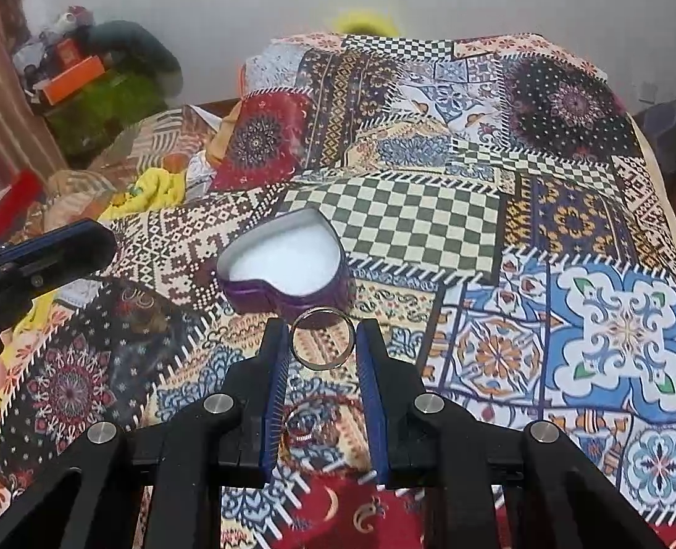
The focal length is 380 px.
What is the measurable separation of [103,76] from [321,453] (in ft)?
5.615

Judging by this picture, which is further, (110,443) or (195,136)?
(195,136)

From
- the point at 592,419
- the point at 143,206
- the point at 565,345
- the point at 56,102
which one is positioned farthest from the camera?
the point at 56,102

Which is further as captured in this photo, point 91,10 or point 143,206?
point 91,10

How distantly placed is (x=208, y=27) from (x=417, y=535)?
1780mm

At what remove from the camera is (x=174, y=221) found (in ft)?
1.268

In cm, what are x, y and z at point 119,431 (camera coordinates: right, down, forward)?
(-4.6, 3.5, 6.7)

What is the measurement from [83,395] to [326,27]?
1.482 metres

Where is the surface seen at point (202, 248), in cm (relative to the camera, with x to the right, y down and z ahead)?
(-13.4, -2.5, 36.1)

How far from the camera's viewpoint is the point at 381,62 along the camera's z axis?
0.664m

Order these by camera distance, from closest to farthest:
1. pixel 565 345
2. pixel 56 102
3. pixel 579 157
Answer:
pixel 565 345, pixel 579 157, pixel 56 102

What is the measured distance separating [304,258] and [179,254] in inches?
5.90

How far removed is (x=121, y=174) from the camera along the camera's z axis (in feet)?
3.158

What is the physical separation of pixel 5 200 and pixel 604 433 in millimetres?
1472

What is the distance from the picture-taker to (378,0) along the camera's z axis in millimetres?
1140

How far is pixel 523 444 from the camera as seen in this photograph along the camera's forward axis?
70mm

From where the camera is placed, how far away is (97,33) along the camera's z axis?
1.148 metres

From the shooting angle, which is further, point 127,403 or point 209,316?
point 209,316

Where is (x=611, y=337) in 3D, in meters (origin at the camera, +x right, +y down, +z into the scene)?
(0.195, 0.050, 0.219)

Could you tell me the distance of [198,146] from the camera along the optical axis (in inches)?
39.04

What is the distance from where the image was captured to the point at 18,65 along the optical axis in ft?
3.773

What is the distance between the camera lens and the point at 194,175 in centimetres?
72.0

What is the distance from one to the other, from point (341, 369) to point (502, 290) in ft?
0.436
